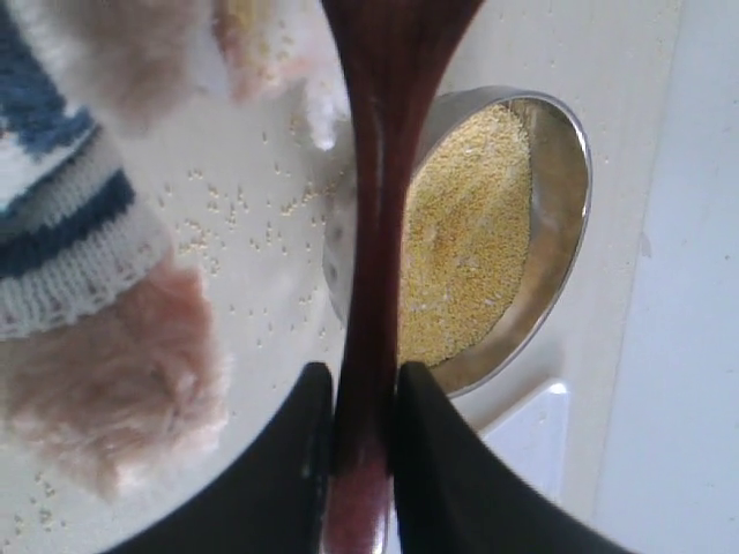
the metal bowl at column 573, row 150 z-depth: 0.257 meters.
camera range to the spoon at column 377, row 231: 0.101 meters.
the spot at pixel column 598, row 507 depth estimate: 0.639 meters.
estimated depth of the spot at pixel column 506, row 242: 0.288 meters.
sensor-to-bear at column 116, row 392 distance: 0.116 meters.
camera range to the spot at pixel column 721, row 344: 0.458 meters.
